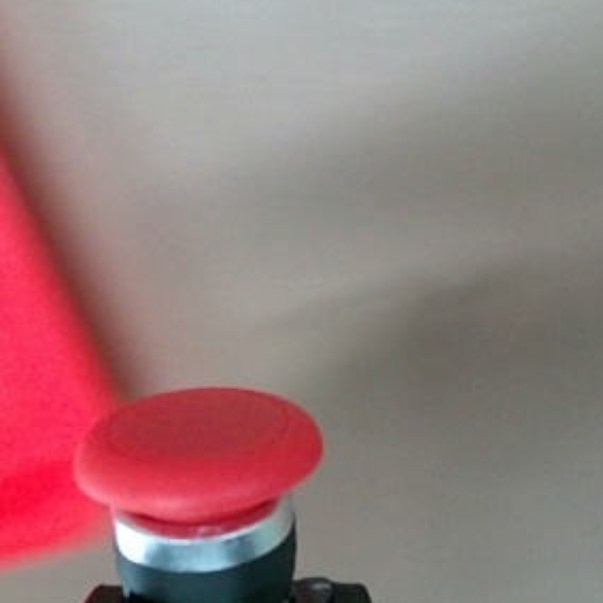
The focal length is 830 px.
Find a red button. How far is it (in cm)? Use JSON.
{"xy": [190, 455], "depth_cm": 12.8}
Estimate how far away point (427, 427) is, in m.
0.281
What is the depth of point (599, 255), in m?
0.254
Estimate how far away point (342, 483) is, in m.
0.293
